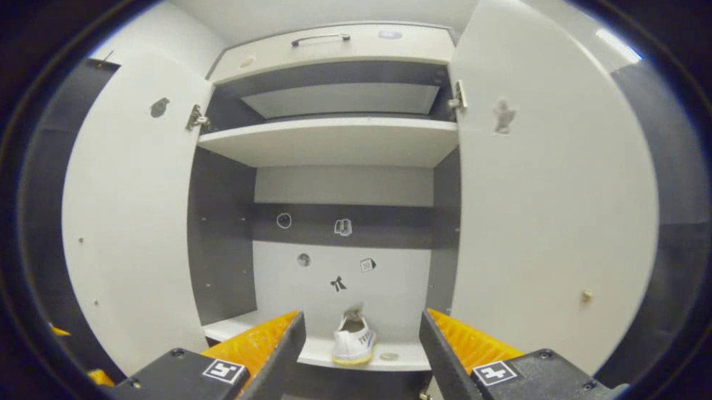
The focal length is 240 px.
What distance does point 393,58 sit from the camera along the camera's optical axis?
33.4 cm

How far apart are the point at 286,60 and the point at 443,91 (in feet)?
1.03

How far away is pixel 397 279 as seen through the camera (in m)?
0.56

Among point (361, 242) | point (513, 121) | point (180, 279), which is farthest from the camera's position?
point (361, 242)

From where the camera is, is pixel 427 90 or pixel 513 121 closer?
pixel 513 121

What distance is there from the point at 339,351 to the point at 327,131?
41.6cm

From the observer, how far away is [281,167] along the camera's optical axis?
63.9 centimetres

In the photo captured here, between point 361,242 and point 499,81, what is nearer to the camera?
point 499,81

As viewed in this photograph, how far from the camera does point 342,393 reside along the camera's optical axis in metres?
0.36

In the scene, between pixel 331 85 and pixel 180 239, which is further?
pixel 331 85

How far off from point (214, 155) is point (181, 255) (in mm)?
252

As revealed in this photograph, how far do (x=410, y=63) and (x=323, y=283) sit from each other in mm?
610

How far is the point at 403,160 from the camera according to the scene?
532mm

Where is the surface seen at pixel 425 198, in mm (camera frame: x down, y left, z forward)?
(-8, -182, 584)

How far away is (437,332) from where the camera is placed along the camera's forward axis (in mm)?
103

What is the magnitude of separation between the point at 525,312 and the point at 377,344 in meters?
0.38

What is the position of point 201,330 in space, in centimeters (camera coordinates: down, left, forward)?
(29.2, 32.6, 32.3)

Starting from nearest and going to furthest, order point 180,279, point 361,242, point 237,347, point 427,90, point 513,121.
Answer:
point 237,347, point 513,121, point 180,279, point 427,90, point 361,242

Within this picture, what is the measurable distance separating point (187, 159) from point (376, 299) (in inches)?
22.83

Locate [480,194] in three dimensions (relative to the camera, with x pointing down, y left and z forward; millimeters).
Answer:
(-10, -142, 238)

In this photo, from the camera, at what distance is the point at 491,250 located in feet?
0.66

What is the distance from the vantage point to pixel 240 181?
1.830 ft

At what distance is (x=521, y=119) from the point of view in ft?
0.48
